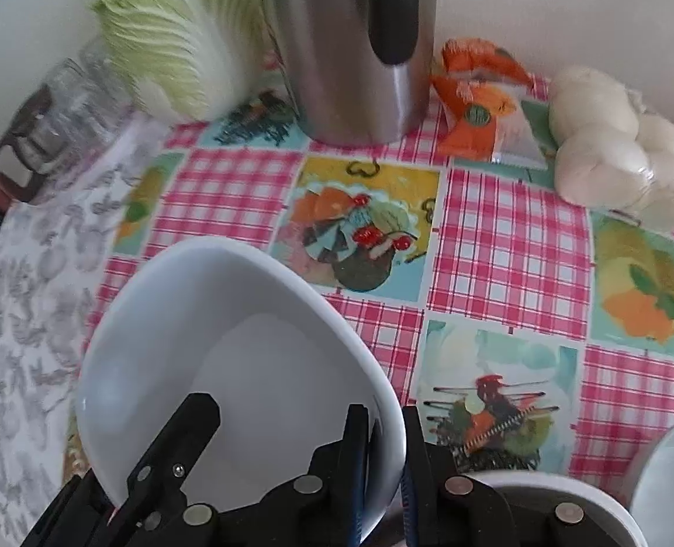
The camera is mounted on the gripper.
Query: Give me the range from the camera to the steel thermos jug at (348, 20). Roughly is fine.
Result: approximately 19 cm
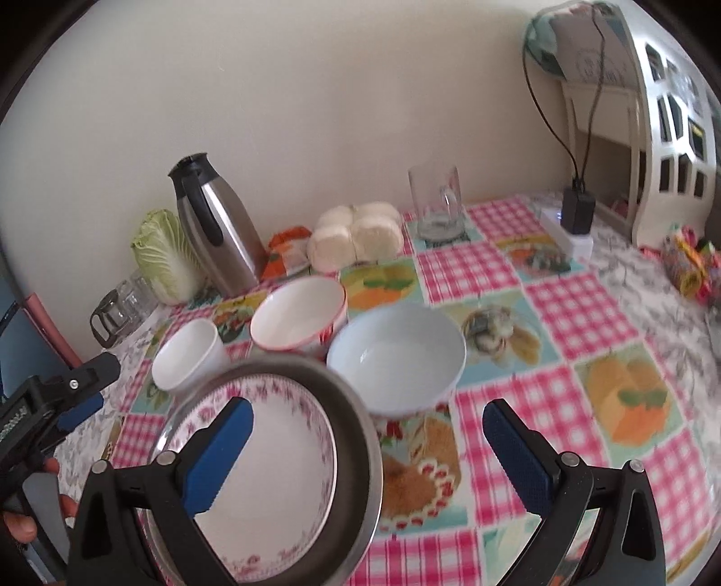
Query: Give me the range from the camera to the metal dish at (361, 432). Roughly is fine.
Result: approximately 17 cm
